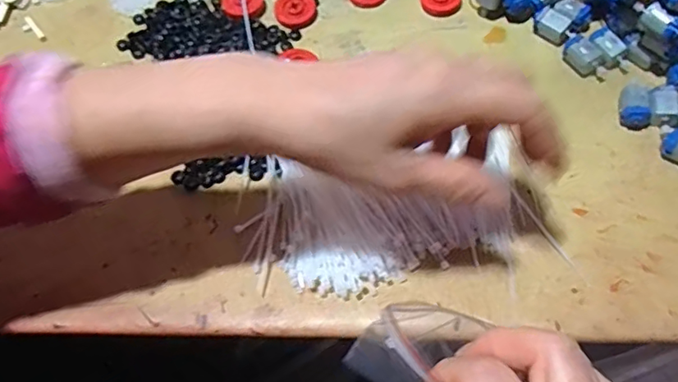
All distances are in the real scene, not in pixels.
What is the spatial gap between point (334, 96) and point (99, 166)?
0.111m

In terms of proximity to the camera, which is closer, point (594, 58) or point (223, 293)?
point (223, 293)

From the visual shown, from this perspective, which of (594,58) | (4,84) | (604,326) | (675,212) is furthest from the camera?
(594,58)

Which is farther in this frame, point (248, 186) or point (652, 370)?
point (652, 370)

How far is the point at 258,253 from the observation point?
0.353 metres

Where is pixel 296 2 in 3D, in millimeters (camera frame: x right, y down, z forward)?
(-33, -150, 445)

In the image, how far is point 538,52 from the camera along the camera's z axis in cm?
40.7

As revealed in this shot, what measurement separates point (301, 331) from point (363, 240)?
67mm

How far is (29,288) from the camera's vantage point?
363 millimetres

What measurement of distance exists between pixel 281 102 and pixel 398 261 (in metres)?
0.138

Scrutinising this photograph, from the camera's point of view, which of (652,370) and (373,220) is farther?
(652,370)

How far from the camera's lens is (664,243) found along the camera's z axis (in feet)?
1.064

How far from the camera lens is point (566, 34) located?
40.1 centimetres

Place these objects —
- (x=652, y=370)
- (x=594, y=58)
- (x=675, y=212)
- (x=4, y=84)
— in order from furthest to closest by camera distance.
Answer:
(x=652, y=370), (x=594, y=58), (x=675, y=212), (x=4, y=84)

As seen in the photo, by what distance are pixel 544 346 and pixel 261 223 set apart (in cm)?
20.8

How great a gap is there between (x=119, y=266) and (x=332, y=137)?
0.198m

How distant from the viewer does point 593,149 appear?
1.181ft

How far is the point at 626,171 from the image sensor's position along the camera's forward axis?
1.156 feet

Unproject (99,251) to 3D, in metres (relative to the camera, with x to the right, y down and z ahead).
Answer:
(-0.155, 0.040, 0.371)

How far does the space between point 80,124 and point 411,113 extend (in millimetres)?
141

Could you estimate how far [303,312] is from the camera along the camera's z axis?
0.334 m

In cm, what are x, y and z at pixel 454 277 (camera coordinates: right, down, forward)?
(7.2, 5.4, 33.1)

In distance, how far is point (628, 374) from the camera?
85.1cm
